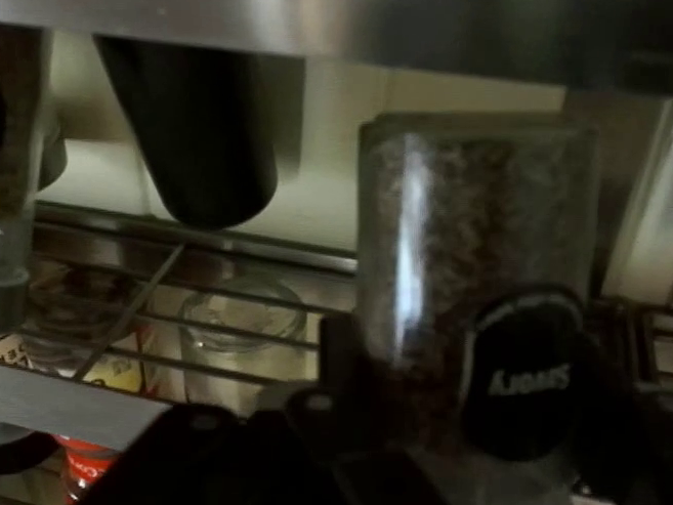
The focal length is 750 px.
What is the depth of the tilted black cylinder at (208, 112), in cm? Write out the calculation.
Actual size: about 3.5 cm
Endpoints: (137, 142), (257, 93)
Size in the image = sqrt((257 - 137)^2 + (142 - 93)^2) = 130 px
Depth = focal length * actual size / size in the image = 750 * 3.5 / 130 = 20.2 cm
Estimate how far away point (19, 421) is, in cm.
22.2
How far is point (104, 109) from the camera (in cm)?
25.3
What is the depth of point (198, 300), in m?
0.25
